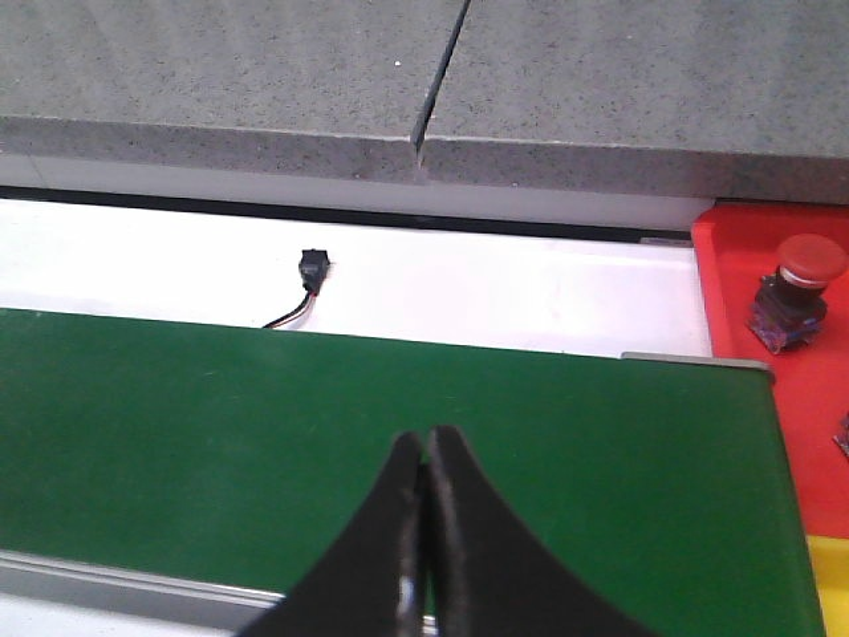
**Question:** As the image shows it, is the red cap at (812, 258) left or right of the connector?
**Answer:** right

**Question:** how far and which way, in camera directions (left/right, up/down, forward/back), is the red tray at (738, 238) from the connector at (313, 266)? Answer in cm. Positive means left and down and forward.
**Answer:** -32.0, -2.0, -1.3

